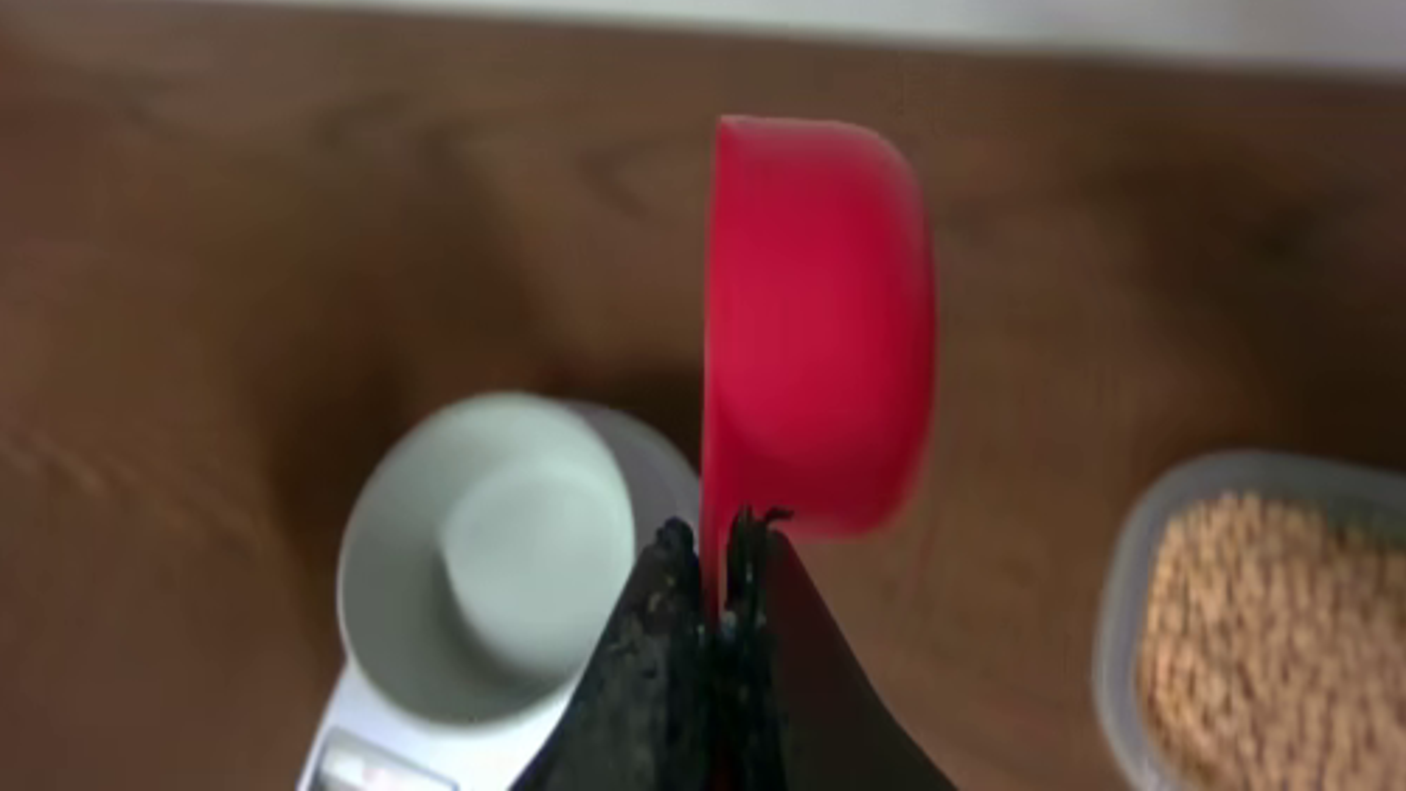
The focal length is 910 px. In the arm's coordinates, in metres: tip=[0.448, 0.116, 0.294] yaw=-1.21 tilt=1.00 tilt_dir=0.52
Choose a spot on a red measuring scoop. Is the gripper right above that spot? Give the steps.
Red measuring scoop: pixel (820, 273)
Spot straight below the gripper: (887, 776)
Gap right in the picture ≈ 0.018 m, after correcting for the viewing angle (in raw pixels, the point is left of the landing spot)
Gap up in the picture ≈ 0.035 m
Picture right, in the arm's axes = (cos(yaw), sin(yaw)) = (cos(-1.21), sin(-1.21)) = (0.353, -0.936)
Picture up, in the arm's axes = (-sin(yaw), cos(yaw)) = (0.936, 0.353)
Move = gap right * picture right + gap up * picture up = 0.018 * (0.353, -0.936) + 0.035 * (0.936, 0.353) = (0.039, -0.004) m
Goal = tip + move = (0.448, 0.116) + (0.039, -0.004) = (0.487, 0.112) m
Distance to move = sqrt(0.039^2 + (-0.004)^2) = 0.039 m
Lined up (within 0.02 m)? 0.039 >= 0.02, so no
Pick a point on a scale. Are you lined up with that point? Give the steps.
Scale: pixel (383, 750)
Spot straight below the gripper: (887, 776)
Gap right in the picture ≈ -0.204 m
Gap up in the picture ≈ 0.011 m
Picture right, in the arm's axes = (cos(yaw), sin(yaw)) = (cos(-1.21), sin(-1.21)) = (0.353, -0.936)
Picture up, in the arm's axes = (-sin(yaw), cos(yaw)) = (0.936, 0.353)
Move = gap right * picture right + gap up * picture up = -0.204 * (0.353, -0.936) + 0.011 * (0.936, 0.353) = (-0.062, 0.195) m
Goal = tip + move = (0.448, 0.116) + (-0.062, 0.195) = (0.386, 0.311) m
Distance to move = sqrt((-0.062)^2 + 0.195^2) = 0.205 m
Lined up (within 0.02 m)? 0.205 >= 0.02, so no
